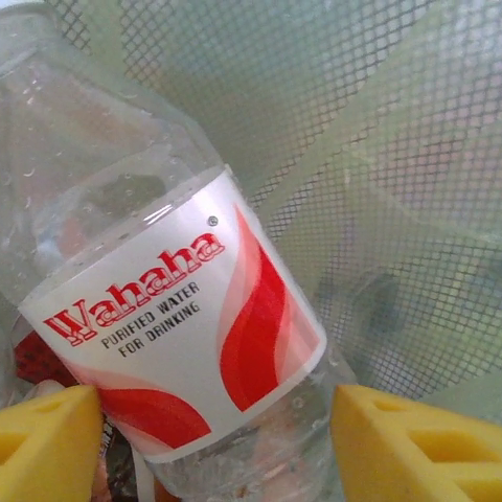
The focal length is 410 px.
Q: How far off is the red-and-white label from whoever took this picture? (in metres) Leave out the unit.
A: 0.083
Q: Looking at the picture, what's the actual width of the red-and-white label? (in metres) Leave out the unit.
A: 0.048
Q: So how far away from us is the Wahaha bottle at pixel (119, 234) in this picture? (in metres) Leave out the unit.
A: 0.080
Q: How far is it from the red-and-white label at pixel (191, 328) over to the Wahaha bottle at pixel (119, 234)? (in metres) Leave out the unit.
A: 0.024
